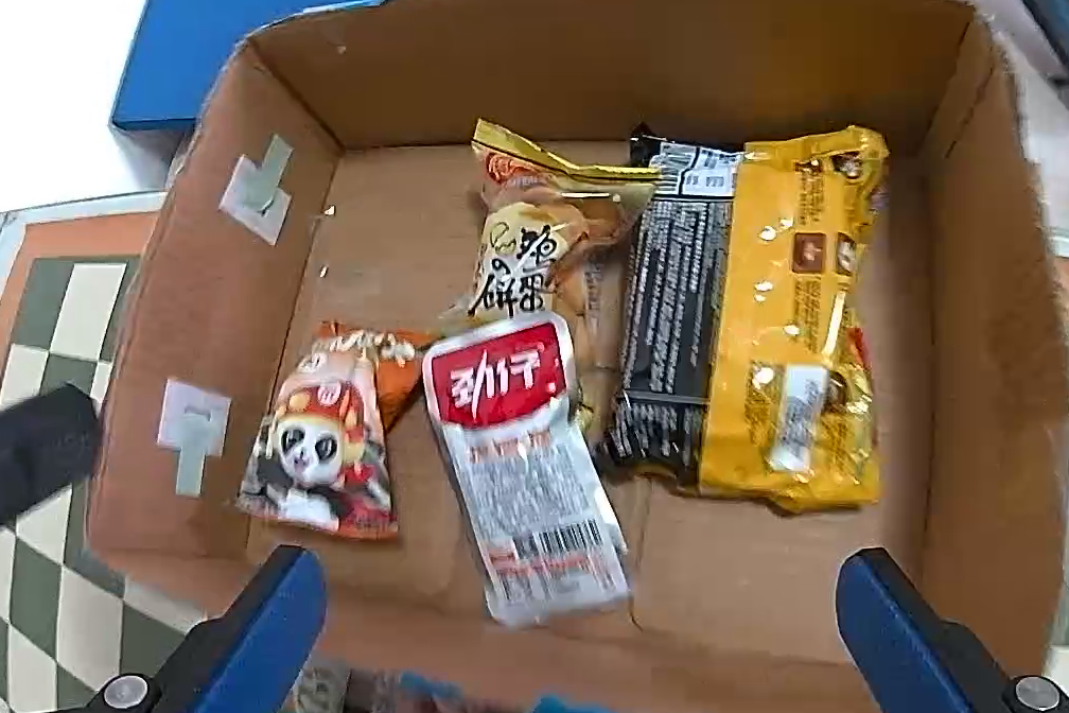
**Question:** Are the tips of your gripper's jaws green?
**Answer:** No, they're blue and black.

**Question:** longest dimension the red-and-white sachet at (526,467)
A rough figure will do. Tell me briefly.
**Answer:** Estimated 13 centimeters.

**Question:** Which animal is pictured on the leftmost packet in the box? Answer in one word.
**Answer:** Panda

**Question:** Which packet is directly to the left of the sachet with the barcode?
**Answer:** The small packet with a panda's face on it is to its left.

